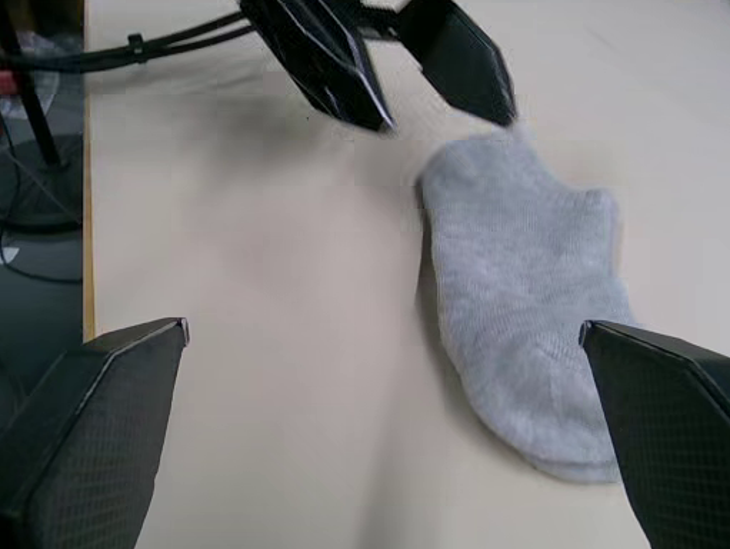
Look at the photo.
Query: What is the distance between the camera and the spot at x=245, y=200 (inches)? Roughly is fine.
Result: 11
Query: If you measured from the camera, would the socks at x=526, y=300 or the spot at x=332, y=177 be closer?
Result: socks at x=526, y=300
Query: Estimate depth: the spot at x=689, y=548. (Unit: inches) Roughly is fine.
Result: 3
